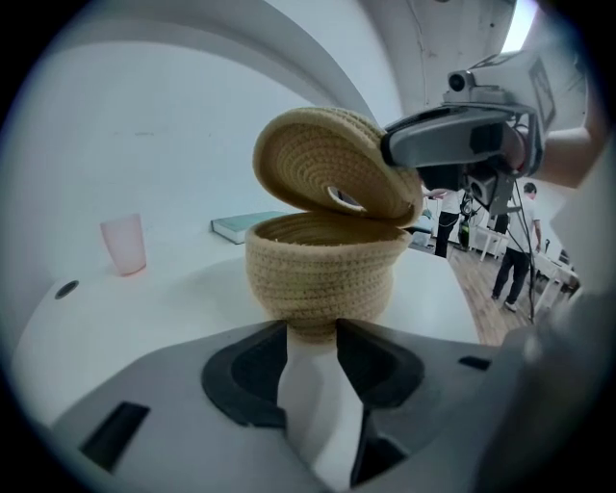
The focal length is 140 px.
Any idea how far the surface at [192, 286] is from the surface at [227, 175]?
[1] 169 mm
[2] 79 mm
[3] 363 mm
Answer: [3] 363 mm
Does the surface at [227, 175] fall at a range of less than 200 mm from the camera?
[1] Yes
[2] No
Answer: [2] No
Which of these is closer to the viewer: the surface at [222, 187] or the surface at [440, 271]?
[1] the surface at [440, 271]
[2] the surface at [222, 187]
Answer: [1] the surface at [440, 271]
